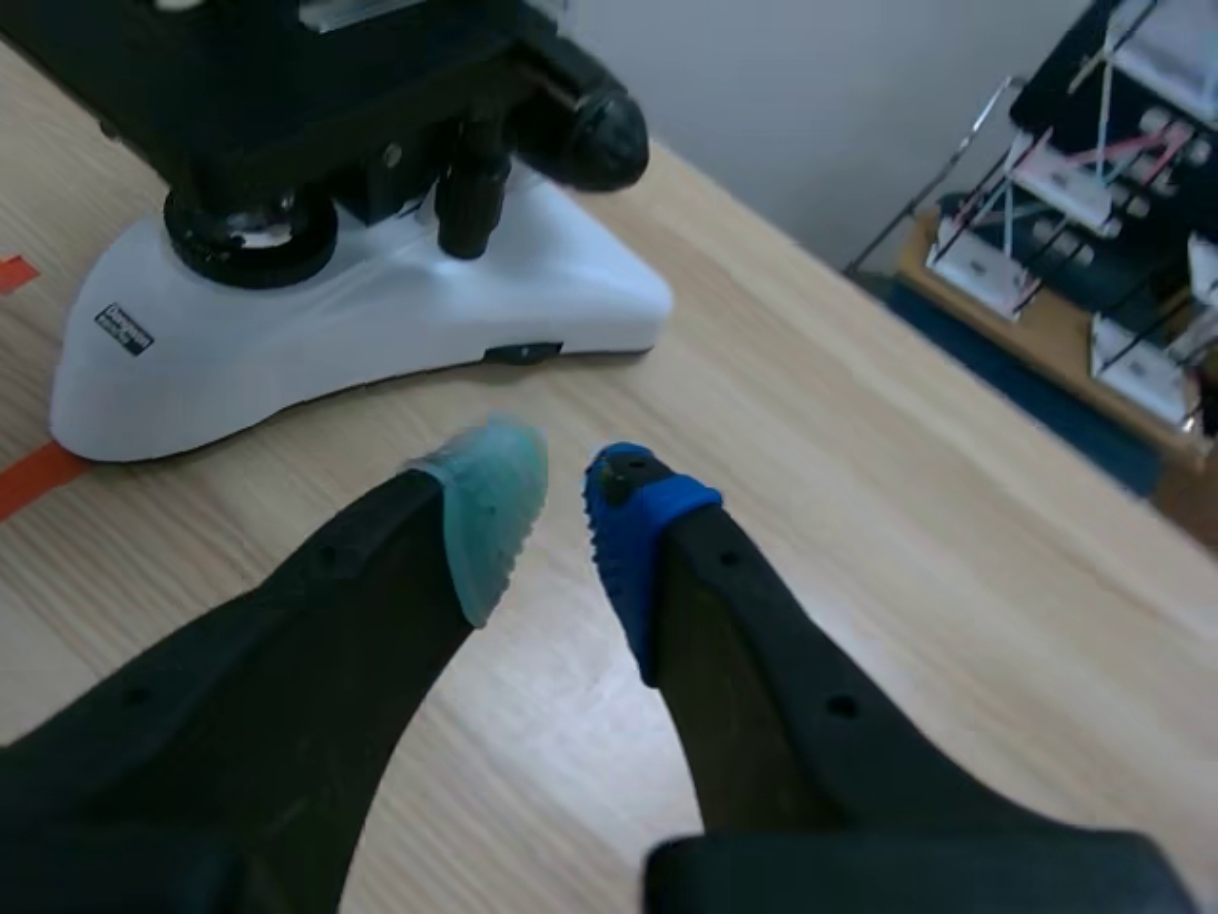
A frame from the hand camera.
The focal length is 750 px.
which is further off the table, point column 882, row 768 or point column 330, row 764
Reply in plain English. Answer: It's point column 882, row 768.
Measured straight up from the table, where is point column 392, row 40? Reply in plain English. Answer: Its height is 186 millimeters.
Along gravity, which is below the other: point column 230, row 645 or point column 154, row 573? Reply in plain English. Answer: It's point column 154, row 573.
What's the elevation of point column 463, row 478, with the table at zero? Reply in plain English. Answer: It's 228 millimeters up.
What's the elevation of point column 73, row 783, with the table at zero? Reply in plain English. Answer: Its height is 255 millimeters.
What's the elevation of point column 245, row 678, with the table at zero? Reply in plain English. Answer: Its height is 248 millimeters.
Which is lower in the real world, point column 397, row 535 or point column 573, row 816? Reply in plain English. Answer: It's point column 573, row 816.
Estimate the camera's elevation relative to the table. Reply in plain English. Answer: The camera is at 323 millimeters.
